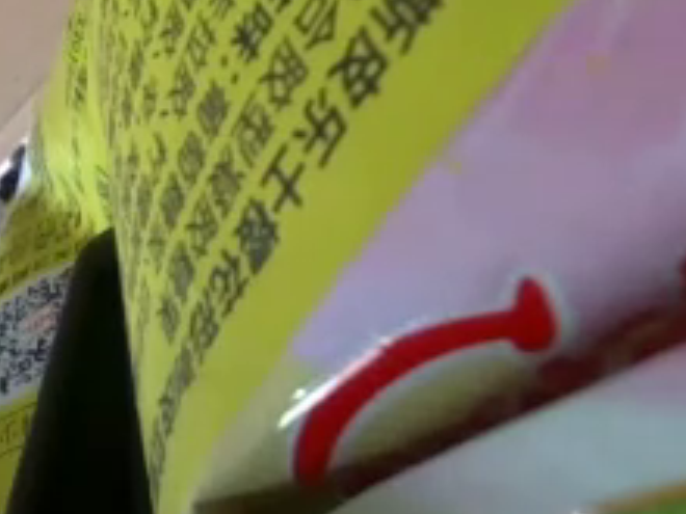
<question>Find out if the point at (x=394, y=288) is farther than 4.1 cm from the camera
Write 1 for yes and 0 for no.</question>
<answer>1</answer>
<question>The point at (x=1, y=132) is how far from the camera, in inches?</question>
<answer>29.8 in</answer>
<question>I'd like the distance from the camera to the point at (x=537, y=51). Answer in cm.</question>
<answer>6.1 cm</answer>
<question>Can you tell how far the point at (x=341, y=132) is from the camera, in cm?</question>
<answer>6.6 cm</answer>
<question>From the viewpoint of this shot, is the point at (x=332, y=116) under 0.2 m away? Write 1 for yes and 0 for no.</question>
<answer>1</answer>
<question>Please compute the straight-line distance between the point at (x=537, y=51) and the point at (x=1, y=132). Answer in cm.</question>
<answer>75.1 cm</answer>
